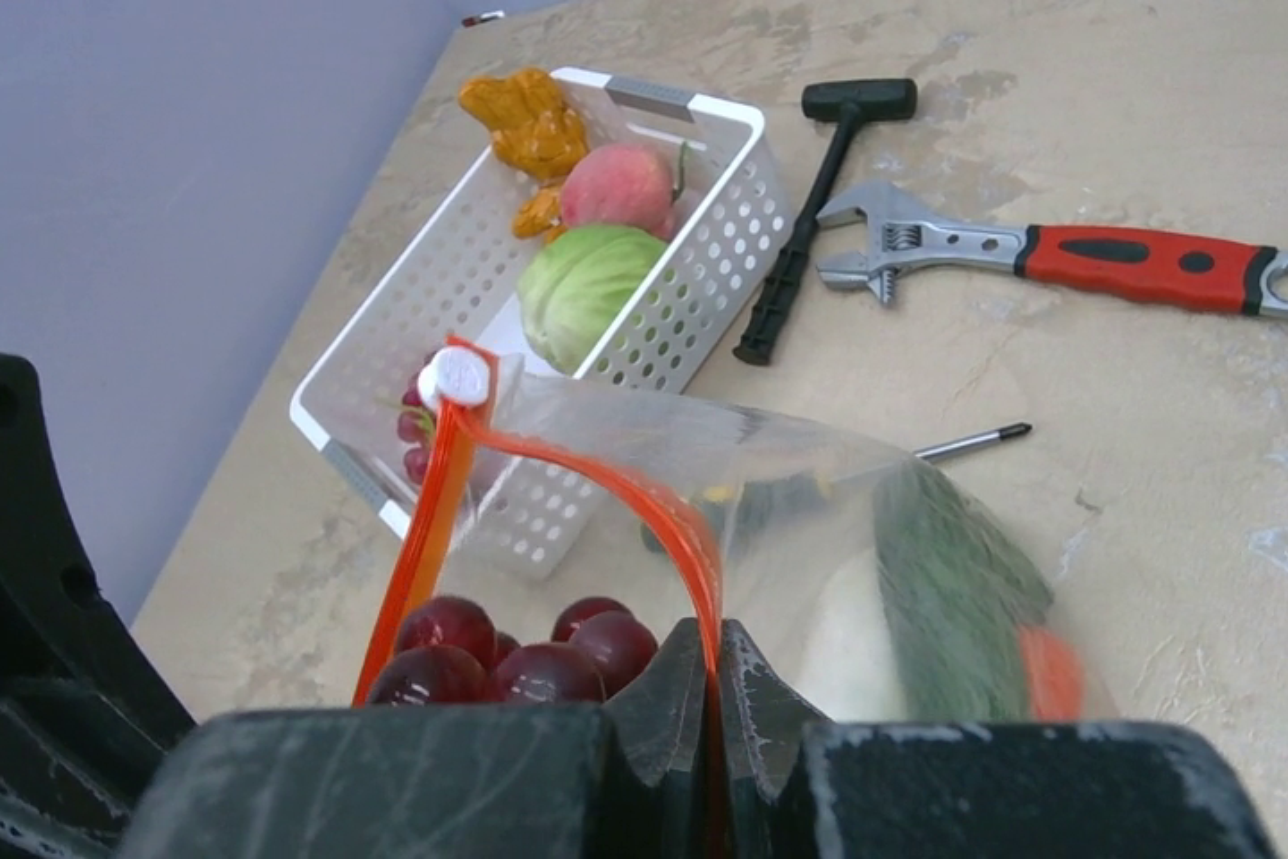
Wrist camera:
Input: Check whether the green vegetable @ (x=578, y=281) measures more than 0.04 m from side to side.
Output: Yep
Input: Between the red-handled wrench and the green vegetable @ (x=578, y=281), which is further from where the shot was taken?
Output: green vegetable
